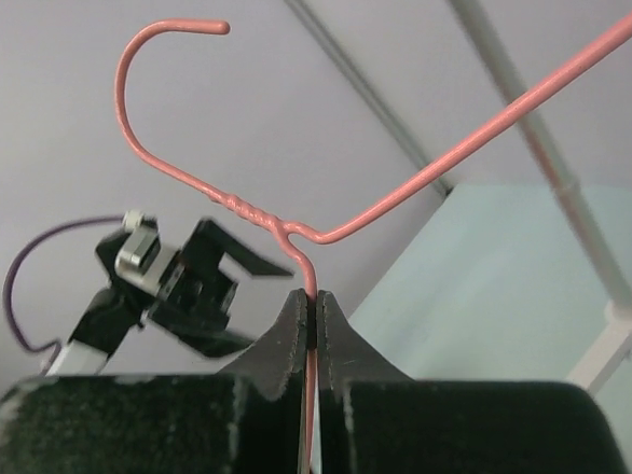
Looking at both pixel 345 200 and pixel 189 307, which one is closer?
pixel 189 307

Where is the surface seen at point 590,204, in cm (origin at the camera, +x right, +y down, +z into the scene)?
(47.9, -5.7, 72.7)

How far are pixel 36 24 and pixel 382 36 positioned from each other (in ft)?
2.062

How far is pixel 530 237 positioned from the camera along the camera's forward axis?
77.5 cm

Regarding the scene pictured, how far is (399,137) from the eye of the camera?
3.362 feet

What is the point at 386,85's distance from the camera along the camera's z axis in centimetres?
94.4

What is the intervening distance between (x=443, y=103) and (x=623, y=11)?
14.91 inches

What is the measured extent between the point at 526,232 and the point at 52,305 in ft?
3.006

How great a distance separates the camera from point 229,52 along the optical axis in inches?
34.40

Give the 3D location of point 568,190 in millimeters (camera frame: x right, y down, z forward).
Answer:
(259, -48, 427)

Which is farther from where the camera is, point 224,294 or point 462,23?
point 224,294

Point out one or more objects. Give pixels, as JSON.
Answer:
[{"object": "hanger wire", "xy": [393, 199]}]

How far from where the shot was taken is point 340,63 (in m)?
0.947

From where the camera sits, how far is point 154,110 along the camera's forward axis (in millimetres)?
837

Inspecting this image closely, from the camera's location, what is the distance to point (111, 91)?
2.636 ft

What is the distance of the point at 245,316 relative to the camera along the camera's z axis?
0.957 metres

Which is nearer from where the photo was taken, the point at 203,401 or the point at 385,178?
the point at 203,401

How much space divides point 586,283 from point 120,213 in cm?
83.2
